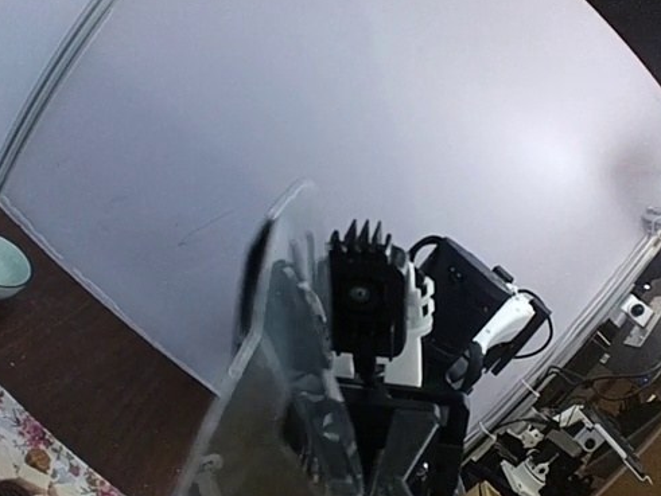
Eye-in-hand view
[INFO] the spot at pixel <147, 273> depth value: 74.3 centimetres.
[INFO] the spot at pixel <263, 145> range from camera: 70.5 centimetres.
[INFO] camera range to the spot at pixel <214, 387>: 74.3 centimetres.
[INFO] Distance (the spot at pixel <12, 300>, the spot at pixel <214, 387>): 36.9 centimetres.
